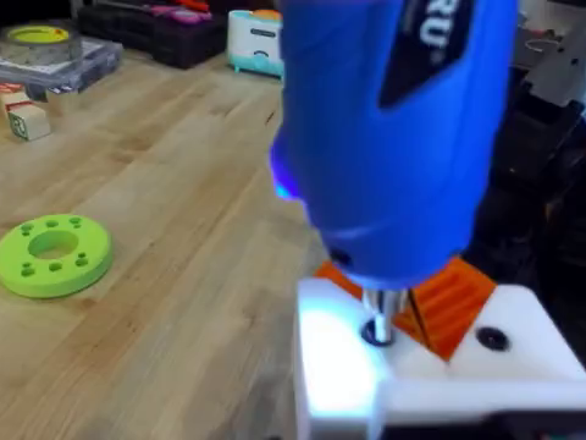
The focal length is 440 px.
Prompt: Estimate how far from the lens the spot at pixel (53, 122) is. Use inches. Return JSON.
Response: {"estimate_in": 22.2}

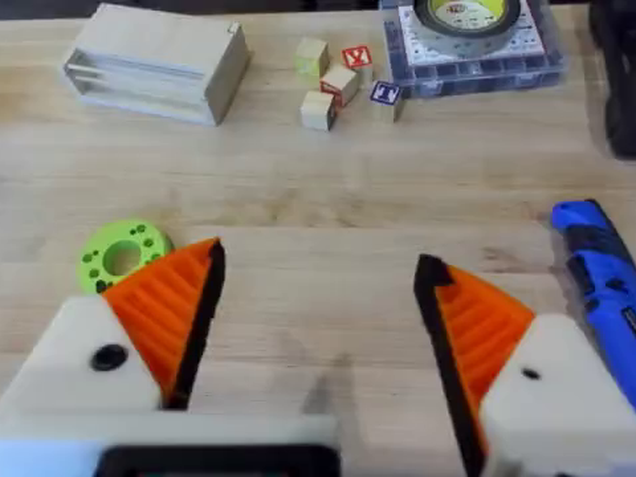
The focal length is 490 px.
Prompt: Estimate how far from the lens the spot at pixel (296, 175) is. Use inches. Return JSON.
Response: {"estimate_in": 20.3}

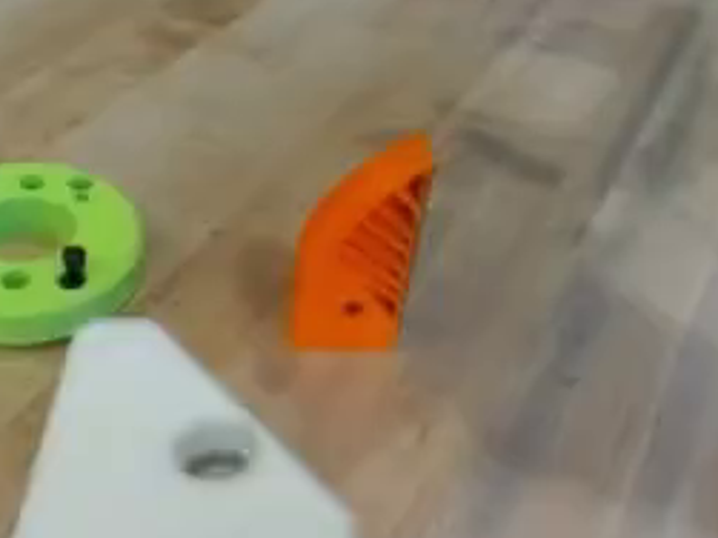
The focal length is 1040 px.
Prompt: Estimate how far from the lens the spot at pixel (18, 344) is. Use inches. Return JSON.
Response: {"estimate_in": 14.5}

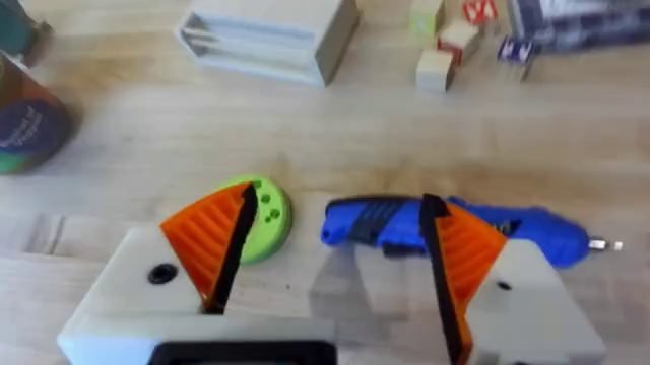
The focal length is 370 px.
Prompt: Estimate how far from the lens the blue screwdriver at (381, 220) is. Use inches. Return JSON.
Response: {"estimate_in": 12.0}

